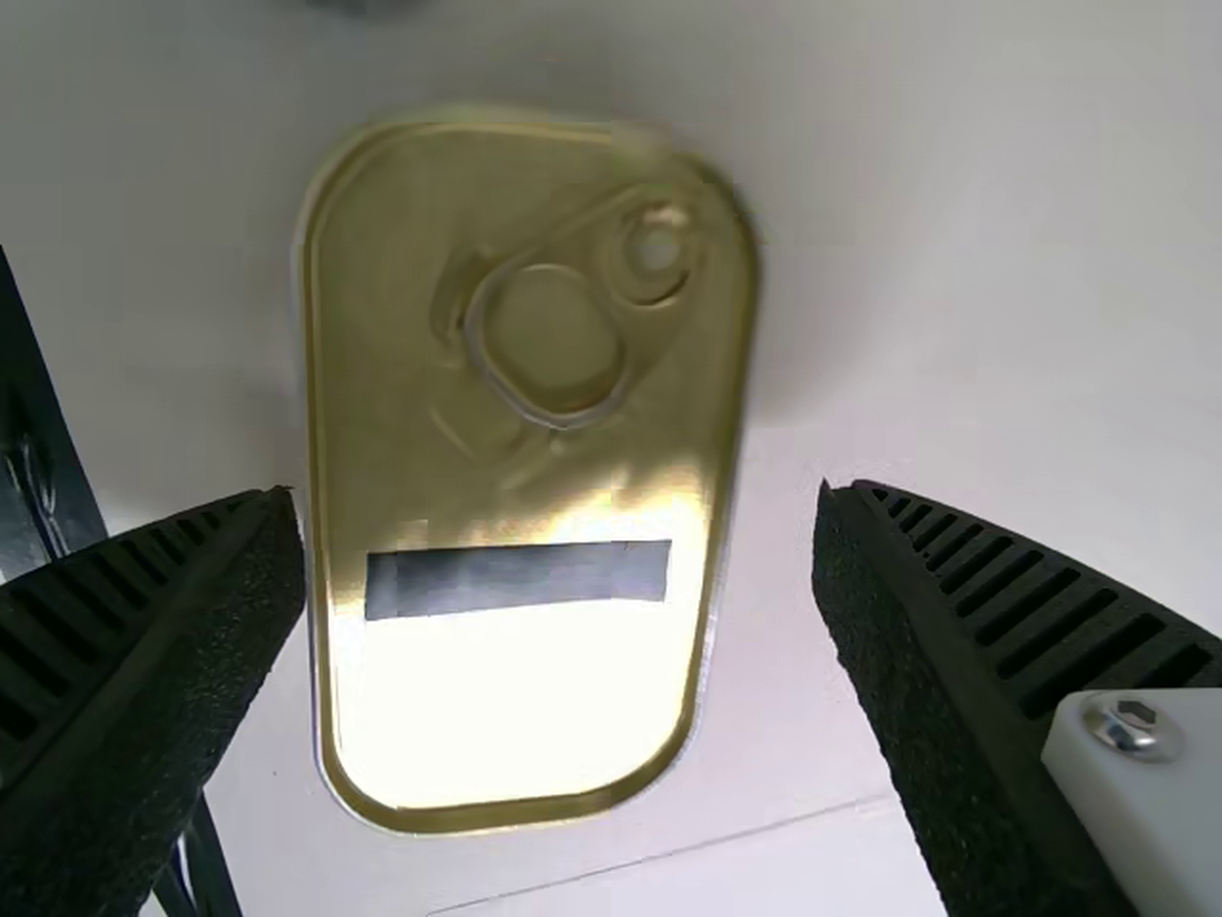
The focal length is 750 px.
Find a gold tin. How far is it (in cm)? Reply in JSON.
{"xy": [526, 459], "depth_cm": 12.9}
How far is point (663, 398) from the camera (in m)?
0.143
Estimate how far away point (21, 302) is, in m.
0.119
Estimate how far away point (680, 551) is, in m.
0.154
